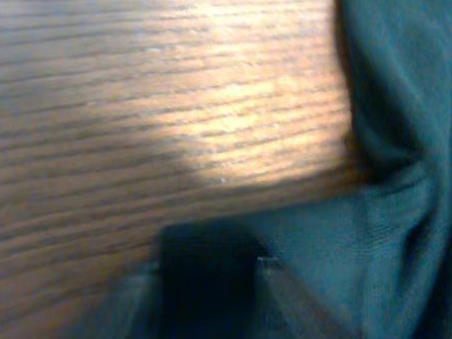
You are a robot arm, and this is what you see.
if the hand moves 0.9 centimetres straight ahead, does it still fall short of the dark fabric at [407, 252]
(yes/no)
Answer:
Yes
how much left or right till im lined up with the dark fabric at [407, 252]
(Unit: centimetres) Roughly is fine.
Answer:
7 centimetres right
